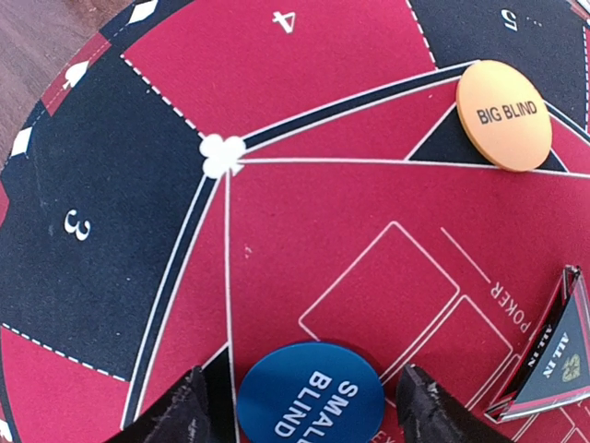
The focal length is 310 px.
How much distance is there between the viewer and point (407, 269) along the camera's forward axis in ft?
0.32

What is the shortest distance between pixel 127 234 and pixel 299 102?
76 millimetres

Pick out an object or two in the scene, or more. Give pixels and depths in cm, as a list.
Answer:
- blue SMALL BLIND disc [311, 392]: 9.1 cm
- orange BIG BLIND disc [504, 114]: 10.0 cm

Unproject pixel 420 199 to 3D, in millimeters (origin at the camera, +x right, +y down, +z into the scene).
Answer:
(41, -6, 100)

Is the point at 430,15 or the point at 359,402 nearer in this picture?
the point at 359,402

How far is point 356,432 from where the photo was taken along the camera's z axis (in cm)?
8.9

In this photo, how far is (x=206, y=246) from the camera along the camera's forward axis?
0.10 m

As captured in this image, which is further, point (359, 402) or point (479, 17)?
point (479, 17)

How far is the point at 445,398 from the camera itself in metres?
0.07

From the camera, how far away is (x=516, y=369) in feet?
0.30

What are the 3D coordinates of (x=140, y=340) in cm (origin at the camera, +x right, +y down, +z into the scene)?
(-5.6, 4.3, 9.5)

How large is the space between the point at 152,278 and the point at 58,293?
0.05 m

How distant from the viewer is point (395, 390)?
0.305 feet

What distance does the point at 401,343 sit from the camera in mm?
95

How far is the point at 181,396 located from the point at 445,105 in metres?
0.13

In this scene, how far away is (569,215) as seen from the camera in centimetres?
10.0

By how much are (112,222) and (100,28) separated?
10.2 centimetres
